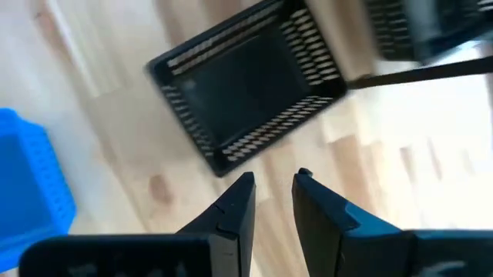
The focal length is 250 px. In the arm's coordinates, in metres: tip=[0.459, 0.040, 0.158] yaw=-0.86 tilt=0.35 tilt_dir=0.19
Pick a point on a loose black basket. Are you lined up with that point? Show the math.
Loose black basket: pixel (246, 85)
Where the gripper would land: (235, 147)
Gap right in the image: about 0.013 m
Gap up in the image: about 0.067 m
Image right, in the arm's axes = (cos(yaw), sin(yaw)) = (cos(-0.86), sin(-0.86)) = (0.652, -0.758)
Image up, in the arm's axes = (-sin(yaw), cos(yaw)) = (0.758, 0.652)
Move = gap right * image right + gap up * image up = 0.013 * (0.652, -0.758) + 0.067 * (0.758, 0.652) = (0.059, 0.034) m
Target = tip + move = (0.459, 0.040) + (0.059, 0.034) = (0.518, 0.074) m
Length of the move = sqrt(0.059^2 + 0.034^2) = 0.068 m
Lined up (within 0.02 m)? 0.068 >= 0.02, so no
